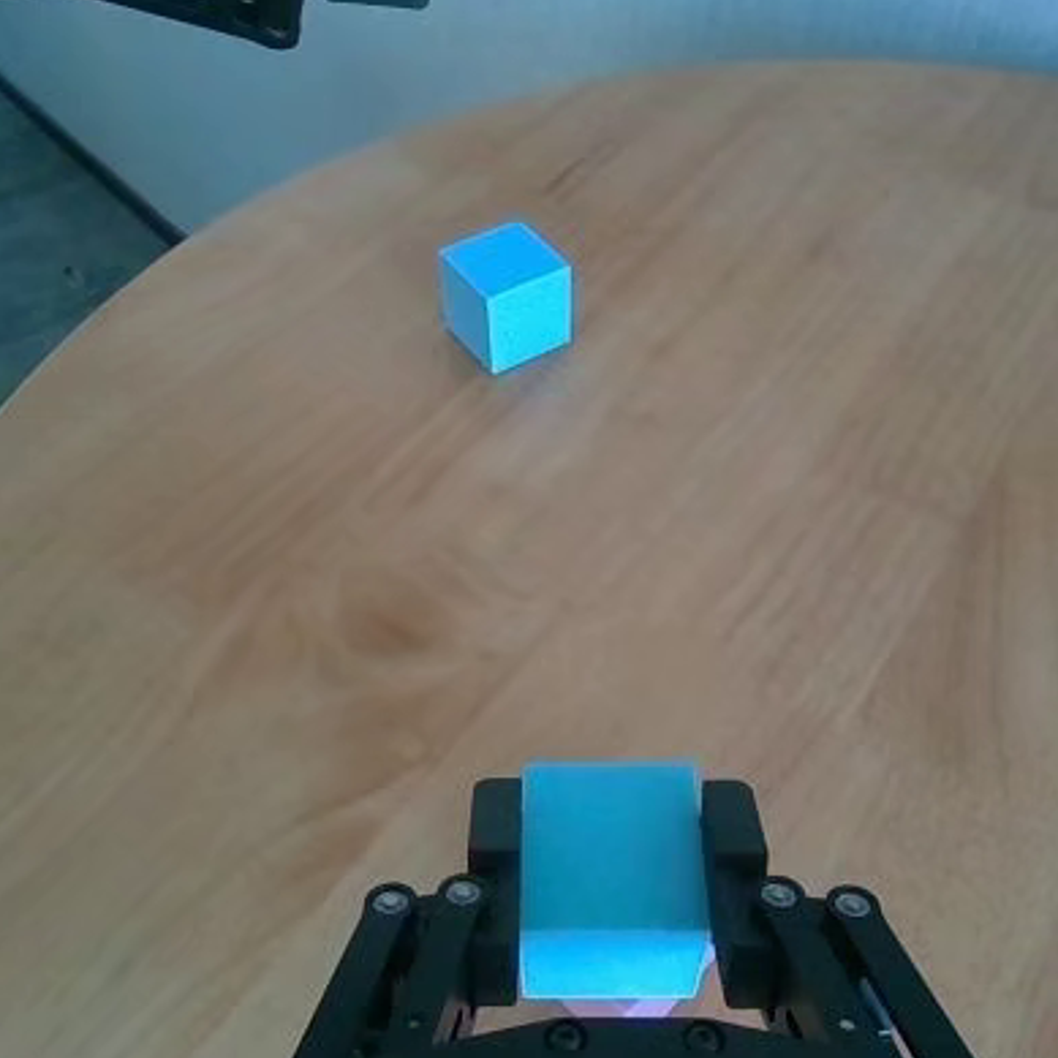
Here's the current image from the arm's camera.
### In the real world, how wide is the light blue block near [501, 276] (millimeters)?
Measured across, the light blue block near [501, 276] comes to 43 mm.

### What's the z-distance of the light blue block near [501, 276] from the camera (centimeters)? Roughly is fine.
Measured from the camera, the light blue block near [501, 276] is 33 cm away.

